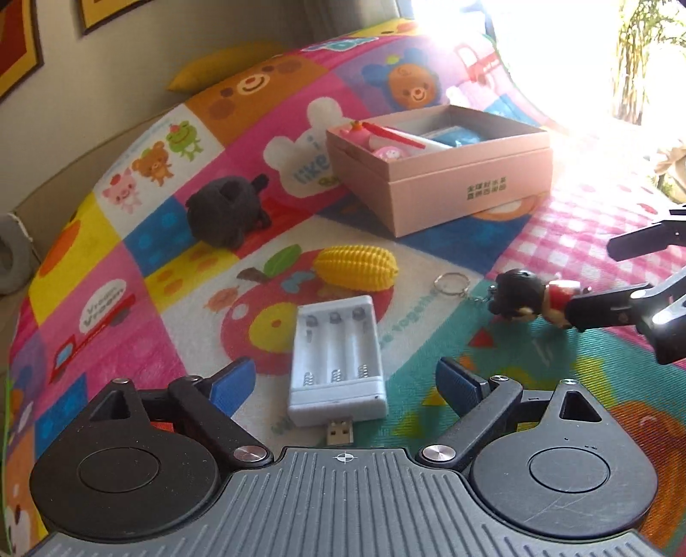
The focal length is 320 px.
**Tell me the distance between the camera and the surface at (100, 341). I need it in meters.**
0.250 meters

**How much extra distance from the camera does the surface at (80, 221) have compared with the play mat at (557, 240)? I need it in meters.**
0.122 meters

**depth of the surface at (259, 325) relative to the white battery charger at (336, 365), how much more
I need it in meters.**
0.055 meters

